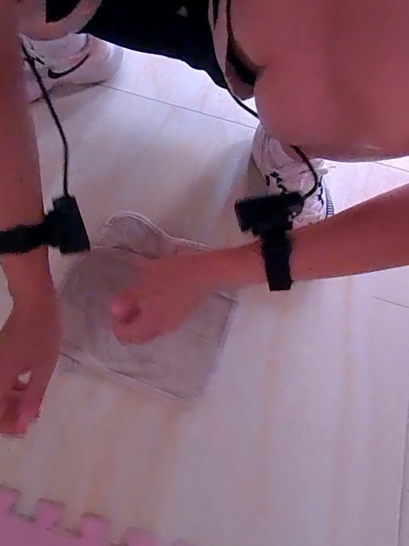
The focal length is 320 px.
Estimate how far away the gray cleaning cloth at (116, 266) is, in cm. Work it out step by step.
Endpoints: (66, 274), (226, 334)
Real size ≈ 28.0 cm
Size in the image = sqrt((226 - 66)^2 + (334 - 274)^2) = 171 px
Depth = focal length * real size / size in the image = 320 * 28.0 / 171 = 52.4 cm
